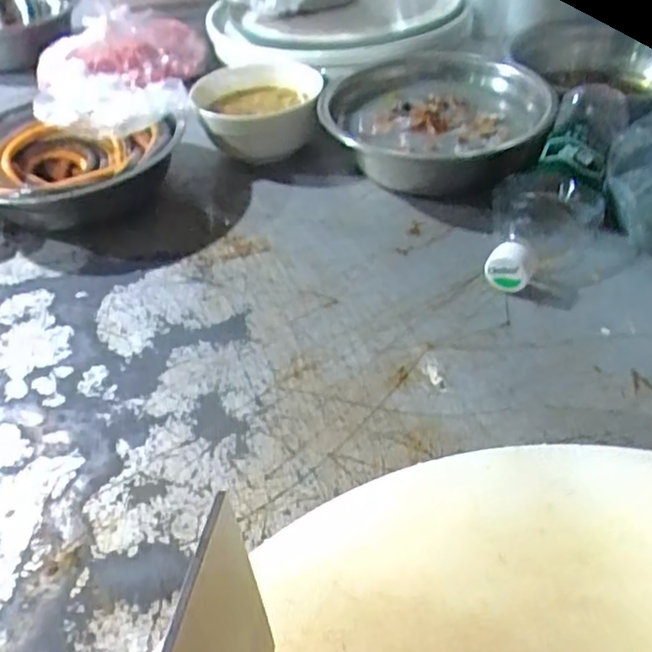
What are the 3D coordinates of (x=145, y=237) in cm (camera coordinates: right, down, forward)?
(-16.6, -8.1, 59.2)

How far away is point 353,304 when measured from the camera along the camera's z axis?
478 mm

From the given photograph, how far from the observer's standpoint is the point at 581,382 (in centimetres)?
40.2

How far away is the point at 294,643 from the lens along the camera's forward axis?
0.257 meters

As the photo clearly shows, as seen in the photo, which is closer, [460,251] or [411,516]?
[411,516]

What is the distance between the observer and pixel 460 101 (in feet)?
2.004

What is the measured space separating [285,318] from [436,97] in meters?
0.293

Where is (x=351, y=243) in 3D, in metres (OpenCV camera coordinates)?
(0.021, -0.068, 0.529)

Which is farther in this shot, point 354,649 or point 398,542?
point 398,542

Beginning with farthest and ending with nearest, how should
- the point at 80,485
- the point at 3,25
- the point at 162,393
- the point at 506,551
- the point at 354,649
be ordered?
the point at 3,25, the point at 162,393, the point at 80,485, the point at 506,551, the point at 354,649

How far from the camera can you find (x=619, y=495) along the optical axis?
0.299 meters

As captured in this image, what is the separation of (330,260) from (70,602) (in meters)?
0.302

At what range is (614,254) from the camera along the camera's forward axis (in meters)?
0.496

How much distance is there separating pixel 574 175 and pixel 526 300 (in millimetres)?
123

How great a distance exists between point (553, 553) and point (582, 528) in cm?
1.9

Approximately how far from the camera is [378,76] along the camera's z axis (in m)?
0.639

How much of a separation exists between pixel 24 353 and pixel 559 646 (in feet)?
1.254

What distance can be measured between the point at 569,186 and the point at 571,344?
149 millimetres

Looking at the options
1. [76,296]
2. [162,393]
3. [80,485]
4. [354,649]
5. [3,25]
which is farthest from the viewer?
[3,25]

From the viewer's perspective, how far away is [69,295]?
1.644 feet

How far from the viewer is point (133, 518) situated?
0.356 metres

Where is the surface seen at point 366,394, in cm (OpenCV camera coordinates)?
(2.6, 4.4, 41.0)

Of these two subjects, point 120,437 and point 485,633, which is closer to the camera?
point 485,633
